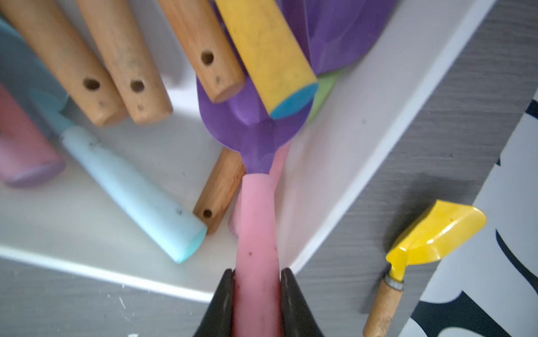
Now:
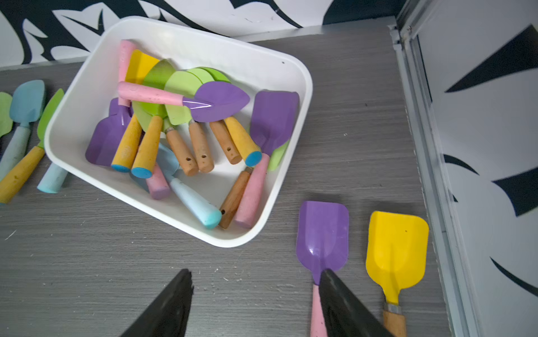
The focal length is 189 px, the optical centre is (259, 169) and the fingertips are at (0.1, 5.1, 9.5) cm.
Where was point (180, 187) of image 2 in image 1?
[95, 163]
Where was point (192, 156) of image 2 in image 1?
[103, 73]
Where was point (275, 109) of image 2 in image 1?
out of view
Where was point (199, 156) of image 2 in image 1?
[124, 84]
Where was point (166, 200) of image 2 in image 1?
[57, 184]
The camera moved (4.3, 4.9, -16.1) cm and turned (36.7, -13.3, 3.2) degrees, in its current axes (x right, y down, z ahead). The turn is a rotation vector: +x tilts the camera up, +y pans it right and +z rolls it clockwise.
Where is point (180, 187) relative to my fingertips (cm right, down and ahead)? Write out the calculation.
In image 1: (95, 163)
Lens distortion: small
Corrected for the turn = (95, 163) rotated by (-36.7, 13.3, -3.2) degrees = (139, 299)
Shift in y = 299 − 187 = 112 px
Pixels from centre = 299 − 169 = 130 px
Depth = (focal length × move down − pixels from centre × move ahead) / shift = (189 × 4.9 − 130 × (-16.1)) / 112 = (926.1 − (-2093)) / 112 = 3019.1 / 112 = 27.0 cm
Right of the camera ≈ -11.3 cm
Down from the camera ≈ 2.4 cm
From the fingertips = (right, down, depth) − fingertips = (-11.3, 2.4, 27.0) − (0.1, 5.1, 9.5) = (-11.4, -2.7, 17.5) cm
Between the fingers? no
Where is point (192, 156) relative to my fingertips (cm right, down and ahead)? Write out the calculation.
In image 1: (103, 73)
Lens distortion: small
Corrected for the turn = (103, 73) rotated by (-36.7, 13.3, -3.2) degrees = (174, 212)
Shift in y = 212 − 156 = 56 px
Pixels from centre = 212 − 169 = 43 px
Depth = (focal length × move down − pixels from centre × move ahead) / shift = (189 × 4.9 − 43 × (-16.1)) / 56 = (926.1 − (-692.3)) / 56 = 1618.4 / 56 = 28.9 cm
Right of the camera = (x − centre x) × depth / focal length = (192 − 259) × 28.9 / 189 = -10.2 cm
Down from the camera = (y − centre y) × depth / focal length = (156 − 169) × 28.9 / 189 = -2.0 cm
From the fingertips = (right, down, depth) − fingertips = (-10.2, -2.0, 28.9) − (0.1, 5.1, 9.5) = (-10.3, -7.1, 19.4) cm
Between the fingers? no
